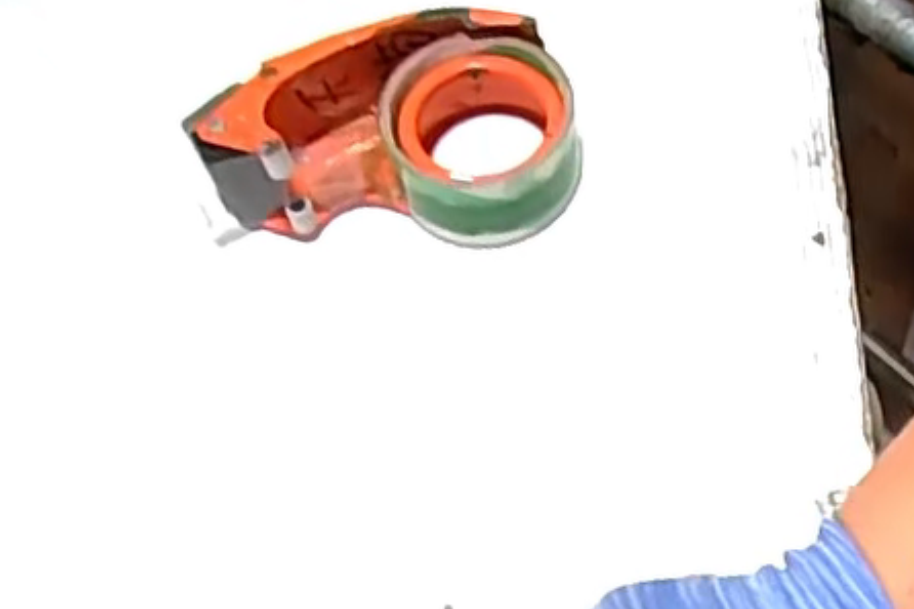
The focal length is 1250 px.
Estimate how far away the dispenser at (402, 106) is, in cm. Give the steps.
Endpoints: (184, 126), (578, 129)
Actual size ≈ 17.2 cm
Size in the image = √((578 - 184)² + (129 - 126)²) = 394 px
Depth = focal length · actual size / size in the image = 1250 · 17.2 / 394 = 54.6 cm
